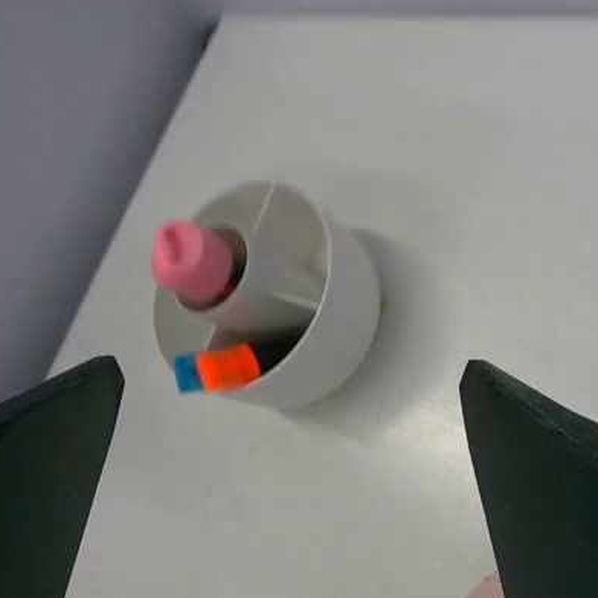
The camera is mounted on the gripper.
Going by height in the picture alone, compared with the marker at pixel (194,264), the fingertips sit lower.
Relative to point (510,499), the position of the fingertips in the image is higher.
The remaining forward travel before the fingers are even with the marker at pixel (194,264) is 0.151 m.
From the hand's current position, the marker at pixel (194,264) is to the left.
